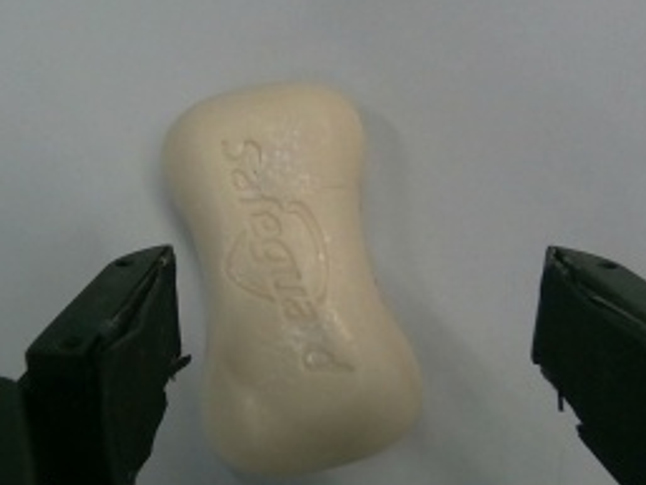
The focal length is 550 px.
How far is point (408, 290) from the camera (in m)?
0.150
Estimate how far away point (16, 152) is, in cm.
15.8
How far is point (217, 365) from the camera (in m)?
0.119
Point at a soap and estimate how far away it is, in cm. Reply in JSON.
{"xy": [312, 383], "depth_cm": 11.4}
